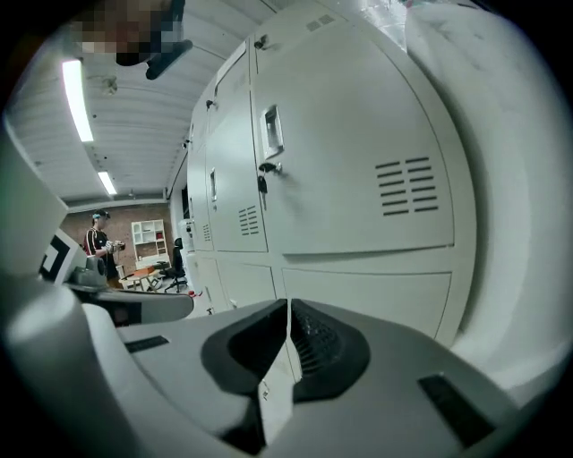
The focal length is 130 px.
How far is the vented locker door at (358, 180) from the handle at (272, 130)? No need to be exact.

about 18 centimeters

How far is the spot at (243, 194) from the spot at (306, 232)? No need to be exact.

about 19 centimeters

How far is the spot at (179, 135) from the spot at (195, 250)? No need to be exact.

about 262 centimeters

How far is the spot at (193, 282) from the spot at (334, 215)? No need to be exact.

about 191 centimeters

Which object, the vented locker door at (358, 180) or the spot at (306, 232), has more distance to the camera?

the spot at (306, 232)

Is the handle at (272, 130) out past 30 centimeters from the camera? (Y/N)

N

